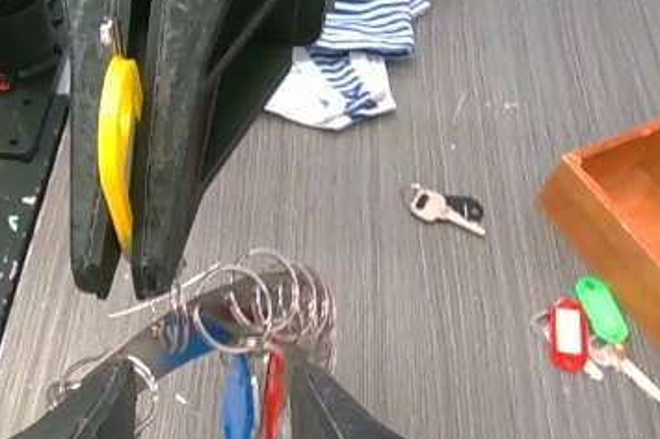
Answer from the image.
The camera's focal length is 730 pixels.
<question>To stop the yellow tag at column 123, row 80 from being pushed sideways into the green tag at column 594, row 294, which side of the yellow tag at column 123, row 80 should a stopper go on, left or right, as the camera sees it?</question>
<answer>right</answer>
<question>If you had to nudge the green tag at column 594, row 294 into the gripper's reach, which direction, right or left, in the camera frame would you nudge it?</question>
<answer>left</answer>
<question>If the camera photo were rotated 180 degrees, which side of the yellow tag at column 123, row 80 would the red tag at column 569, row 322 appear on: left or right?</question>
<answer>left</answer>
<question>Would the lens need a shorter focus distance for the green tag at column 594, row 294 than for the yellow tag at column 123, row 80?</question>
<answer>no</answer>
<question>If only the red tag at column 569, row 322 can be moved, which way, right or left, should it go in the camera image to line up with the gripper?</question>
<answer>left</answer>
